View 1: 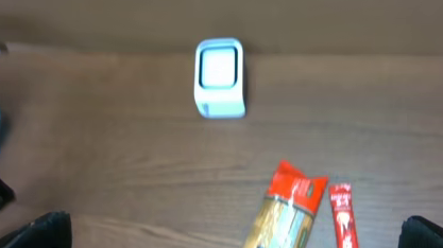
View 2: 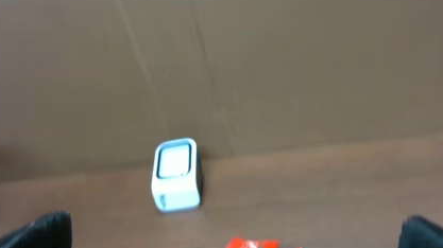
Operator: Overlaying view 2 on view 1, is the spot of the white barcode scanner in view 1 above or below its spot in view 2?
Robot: above
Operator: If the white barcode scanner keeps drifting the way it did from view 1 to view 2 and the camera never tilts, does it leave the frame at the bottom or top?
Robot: bottom
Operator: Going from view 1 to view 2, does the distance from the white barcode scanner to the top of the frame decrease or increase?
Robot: increase
